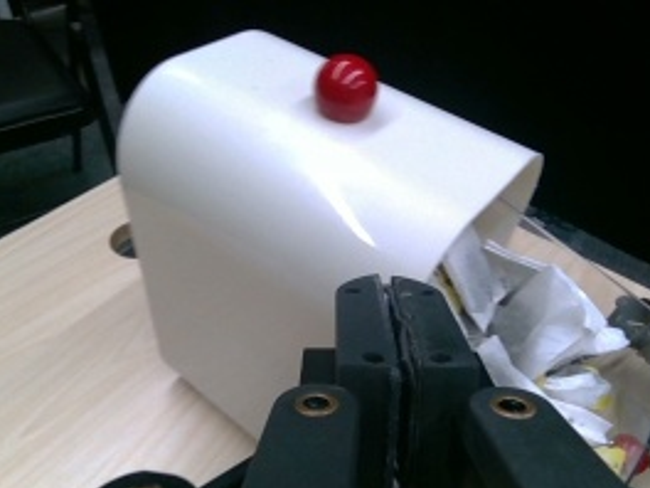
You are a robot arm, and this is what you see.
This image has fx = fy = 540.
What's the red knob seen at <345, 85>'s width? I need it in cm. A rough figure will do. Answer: Roughly 2cm.
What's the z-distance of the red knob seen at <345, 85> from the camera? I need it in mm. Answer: Roughly 204mm.
